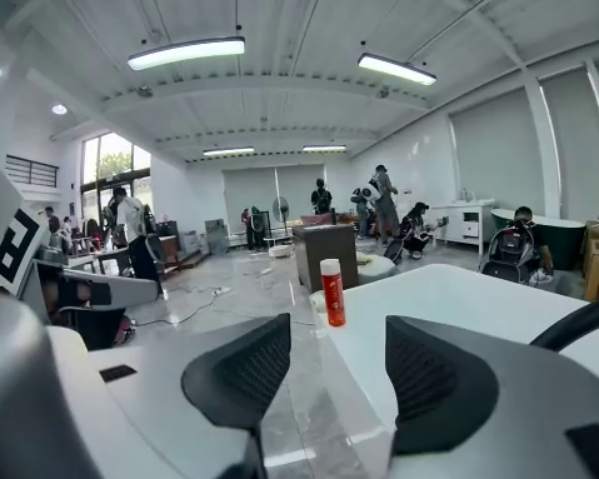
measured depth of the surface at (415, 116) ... 3.63 m
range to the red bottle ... 0.61 m
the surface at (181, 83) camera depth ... 2.32 m
